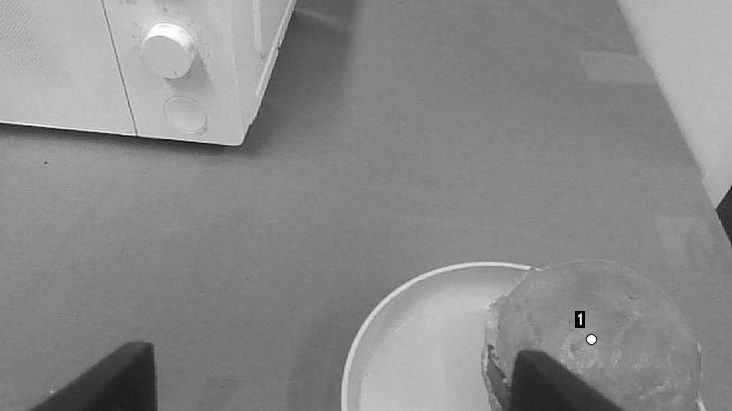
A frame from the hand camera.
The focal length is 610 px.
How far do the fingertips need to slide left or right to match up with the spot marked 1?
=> 121 millimeters right
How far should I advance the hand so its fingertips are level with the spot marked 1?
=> Around 148 millimeters
